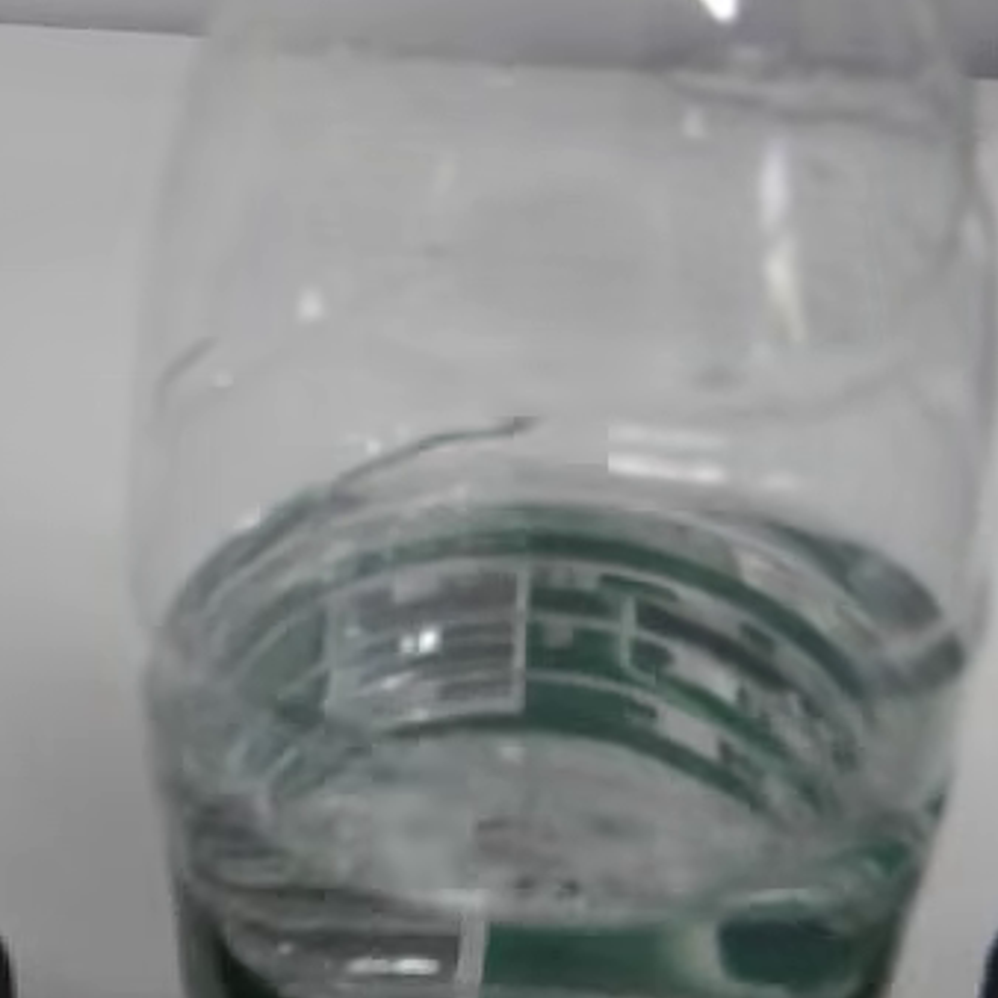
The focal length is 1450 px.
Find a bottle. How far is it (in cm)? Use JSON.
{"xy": [562, 462], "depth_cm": 31.6}
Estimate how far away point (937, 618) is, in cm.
27.1
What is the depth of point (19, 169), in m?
0.479
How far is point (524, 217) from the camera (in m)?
0.433
